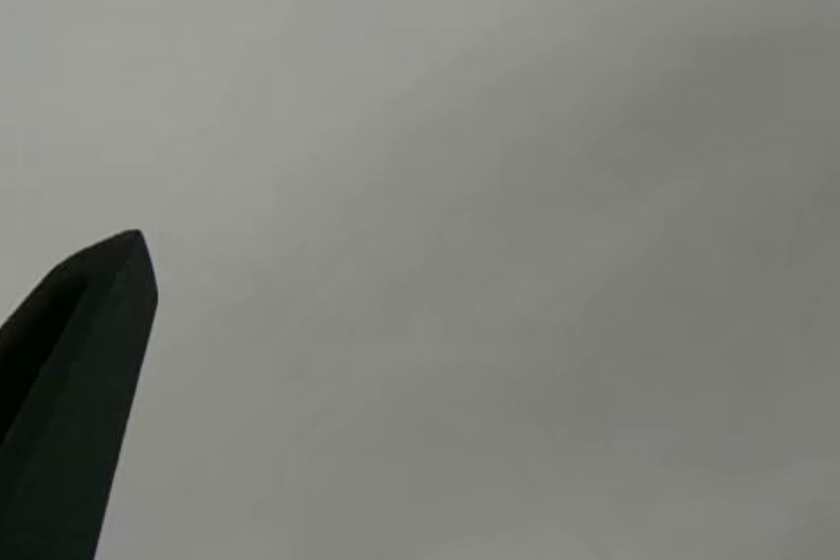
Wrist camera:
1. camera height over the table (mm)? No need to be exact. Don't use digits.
two hundred eighty-nine millimetres
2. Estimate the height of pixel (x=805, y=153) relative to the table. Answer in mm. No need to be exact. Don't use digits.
zero millimetres
